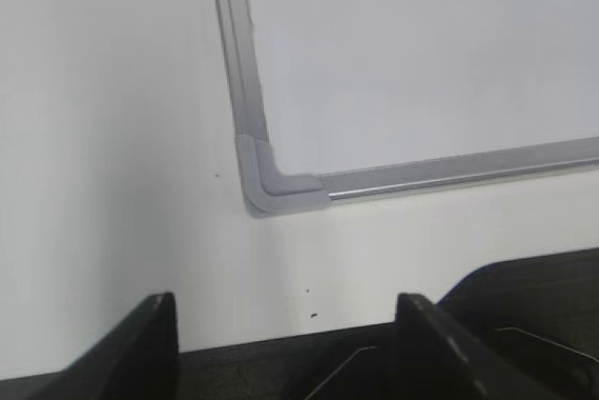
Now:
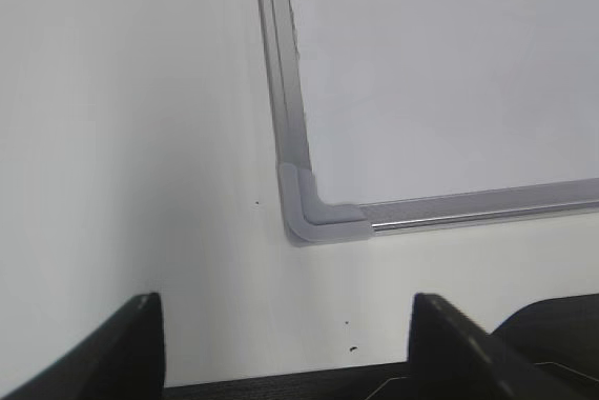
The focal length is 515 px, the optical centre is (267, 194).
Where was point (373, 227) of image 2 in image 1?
[330, 197]
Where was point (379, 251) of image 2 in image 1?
[337, 219]
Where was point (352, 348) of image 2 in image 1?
[313, 315]
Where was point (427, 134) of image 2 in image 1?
[380, 104]
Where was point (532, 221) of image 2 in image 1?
[480, 186]
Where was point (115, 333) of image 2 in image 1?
on the gripper
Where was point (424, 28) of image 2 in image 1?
[376, 0]
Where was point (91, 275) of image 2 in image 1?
[52, 252]
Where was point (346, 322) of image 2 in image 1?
[306, 290]
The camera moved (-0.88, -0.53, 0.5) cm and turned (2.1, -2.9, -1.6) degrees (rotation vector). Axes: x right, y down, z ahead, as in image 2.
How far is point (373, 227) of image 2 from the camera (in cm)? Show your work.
Same point in image 1: (330, 197)
Lens distortion: small
Without the rotation = (330, 197) rotated by (-2.1, 2.9, 1.6) degrees = (356, 218)
Shift in x = 356 - 373 = -17 px
Pixels from centre = 356 - 267 = 89 px
Depth = (focal length × move right - pixels from centre × move ahead) / shift = (515 × (-0.88) - 89 × 0.5) / (-17) = (-453.2 - 44.5) / (-17) = -497.7 / (-17) = 29.3 cm
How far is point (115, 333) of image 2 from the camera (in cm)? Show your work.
Same point in image 1: it moves with the camera, so can't triangulate
Depth by eye ≈ 9.6 cm
